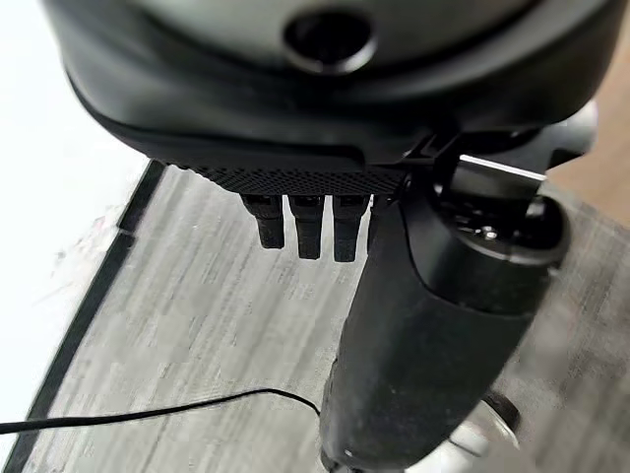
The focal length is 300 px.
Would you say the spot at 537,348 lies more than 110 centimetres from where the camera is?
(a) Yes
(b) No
b

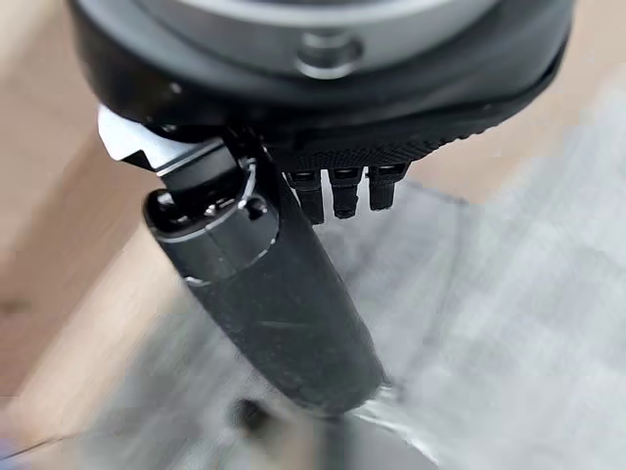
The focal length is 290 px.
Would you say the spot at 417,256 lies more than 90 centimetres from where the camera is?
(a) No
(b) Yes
a

